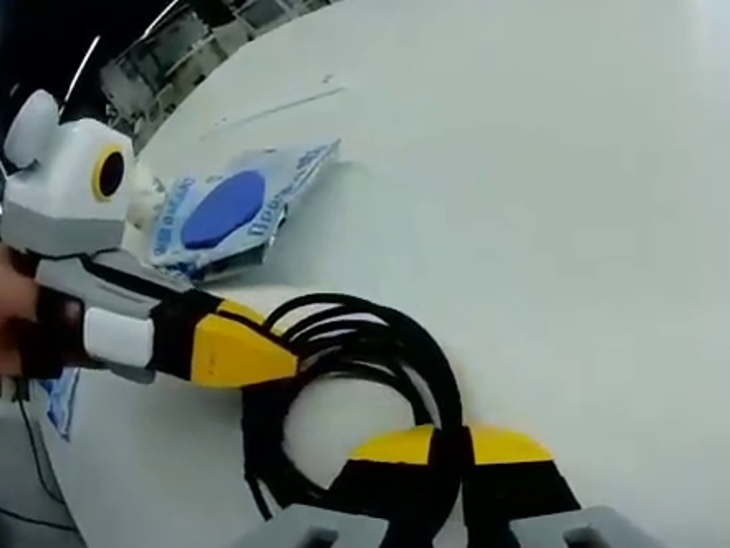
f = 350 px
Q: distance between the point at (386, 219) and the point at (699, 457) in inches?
7.8 inches
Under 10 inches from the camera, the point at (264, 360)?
yep
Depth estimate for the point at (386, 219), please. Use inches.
7.9 inches
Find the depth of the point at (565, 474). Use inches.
3.8 inches
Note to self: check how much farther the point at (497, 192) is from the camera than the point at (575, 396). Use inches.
2.6 inches
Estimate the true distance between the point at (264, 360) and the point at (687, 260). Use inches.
7.6 inches
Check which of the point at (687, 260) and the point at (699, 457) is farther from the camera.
the point at (687, 260)
